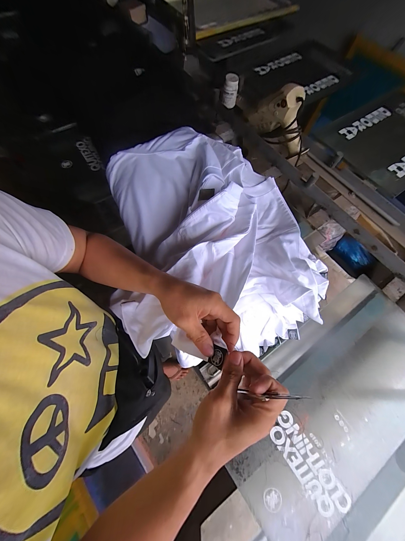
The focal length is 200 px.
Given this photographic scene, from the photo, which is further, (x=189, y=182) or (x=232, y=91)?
(x=232, y=91)

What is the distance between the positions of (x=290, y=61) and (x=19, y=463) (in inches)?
77.32

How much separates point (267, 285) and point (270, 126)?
0.750 m

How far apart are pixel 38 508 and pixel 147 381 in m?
0.189

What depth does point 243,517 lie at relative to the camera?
2.877ft

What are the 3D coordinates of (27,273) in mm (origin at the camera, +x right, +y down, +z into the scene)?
(-204, 4, 228)

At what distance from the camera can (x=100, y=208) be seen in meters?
1.437

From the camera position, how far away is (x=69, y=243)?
31.3cm

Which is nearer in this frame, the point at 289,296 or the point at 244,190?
the point at 289,296

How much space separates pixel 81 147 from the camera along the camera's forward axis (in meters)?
0.763

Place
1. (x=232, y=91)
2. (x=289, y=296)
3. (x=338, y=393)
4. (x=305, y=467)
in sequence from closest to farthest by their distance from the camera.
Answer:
(x=289, y=296), (x=305, y=467), (x=338, y=393), (x=232, y=91)

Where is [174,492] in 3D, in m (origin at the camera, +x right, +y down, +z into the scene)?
(-0.030, 0.238, 0.210)

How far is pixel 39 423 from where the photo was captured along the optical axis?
22.9 cm

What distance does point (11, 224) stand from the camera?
0.719 ft

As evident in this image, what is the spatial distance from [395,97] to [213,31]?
1213mm

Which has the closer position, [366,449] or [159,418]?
[366,449]

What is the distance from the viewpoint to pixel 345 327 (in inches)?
21.19

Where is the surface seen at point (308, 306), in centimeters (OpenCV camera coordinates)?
(20.3, 6.9, 37.5)

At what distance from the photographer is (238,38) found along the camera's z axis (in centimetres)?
135.9

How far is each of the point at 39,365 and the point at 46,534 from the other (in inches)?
7.16

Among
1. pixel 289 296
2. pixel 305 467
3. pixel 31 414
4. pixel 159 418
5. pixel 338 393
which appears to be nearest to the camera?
pixel 31 414

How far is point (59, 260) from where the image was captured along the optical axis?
29.7cm

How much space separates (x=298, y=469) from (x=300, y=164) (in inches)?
38.14
